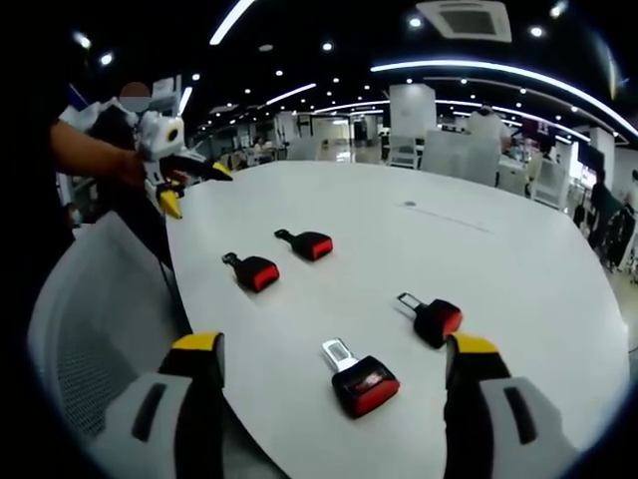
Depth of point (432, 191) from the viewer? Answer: 70.2 cm.
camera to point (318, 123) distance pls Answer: 543.4 cm.
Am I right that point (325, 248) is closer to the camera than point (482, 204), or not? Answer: yes
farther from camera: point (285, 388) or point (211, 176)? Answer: It's point (211, 176).
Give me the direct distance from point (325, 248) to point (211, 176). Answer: Somewhere around 23.9 cm.
